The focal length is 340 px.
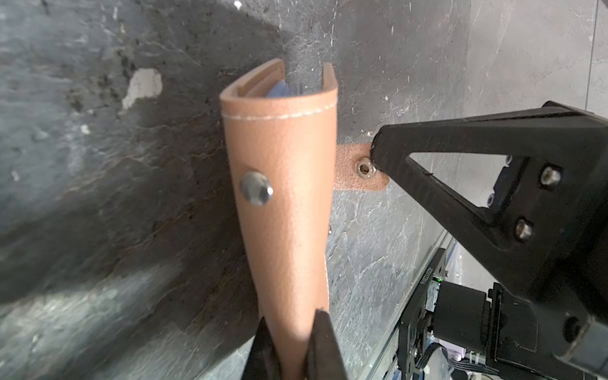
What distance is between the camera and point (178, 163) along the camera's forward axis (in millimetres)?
100

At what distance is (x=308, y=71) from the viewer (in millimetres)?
153

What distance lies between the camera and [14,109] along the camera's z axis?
0.06 m

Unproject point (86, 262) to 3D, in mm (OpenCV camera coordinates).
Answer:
(-52, 16, 82)

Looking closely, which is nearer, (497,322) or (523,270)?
(523,270)

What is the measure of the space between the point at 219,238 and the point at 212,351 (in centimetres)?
3.8

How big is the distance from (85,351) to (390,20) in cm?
24.4

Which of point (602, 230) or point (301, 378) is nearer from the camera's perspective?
point (301, 378)

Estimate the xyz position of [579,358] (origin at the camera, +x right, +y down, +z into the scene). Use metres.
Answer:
(0.086, 0.048, 0.114)

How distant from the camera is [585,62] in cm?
54.5

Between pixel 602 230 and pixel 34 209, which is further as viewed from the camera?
pixel 602 230

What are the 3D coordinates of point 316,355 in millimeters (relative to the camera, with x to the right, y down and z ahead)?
(3, 34, 80)

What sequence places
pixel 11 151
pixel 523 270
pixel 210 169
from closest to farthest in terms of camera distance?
pixel 11 151 → pixel 210 169 → pixel 523 270

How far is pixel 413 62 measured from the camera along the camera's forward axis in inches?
11.74

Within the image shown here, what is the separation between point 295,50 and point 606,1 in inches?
4.62

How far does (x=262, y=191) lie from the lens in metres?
0.07

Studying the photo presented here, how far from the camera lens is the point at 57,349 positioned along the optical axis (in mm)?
80

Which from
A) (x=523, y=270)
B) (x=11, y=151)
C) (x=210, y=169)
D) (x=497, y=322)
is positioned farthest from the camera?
(x=497, y=322)

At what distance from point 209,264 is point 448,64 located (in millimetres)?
427

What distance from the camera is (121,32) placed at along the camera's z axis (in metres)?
0.08

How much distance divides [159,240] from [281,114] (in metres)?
0.06

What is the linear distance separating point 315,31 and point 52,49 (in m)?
0.11

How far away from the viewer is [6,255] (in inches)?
2.69
